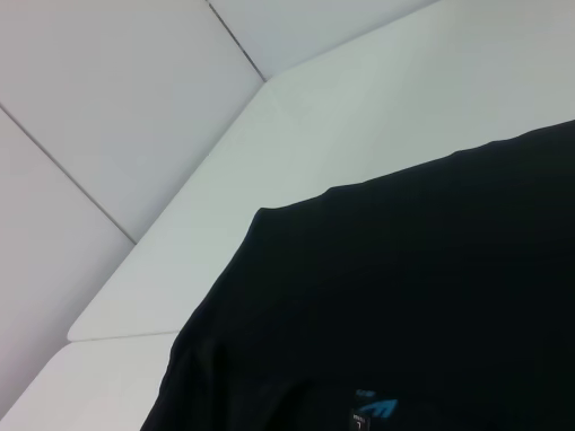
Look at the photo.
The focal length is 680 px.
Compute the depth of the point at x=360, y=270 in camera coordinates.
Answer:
572 mm
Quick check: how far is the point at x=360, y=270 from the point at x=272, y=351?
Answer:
99 mm
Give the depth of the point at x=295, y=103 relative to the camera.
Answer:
1038 mm
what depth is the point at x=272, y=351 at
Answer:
559 mm
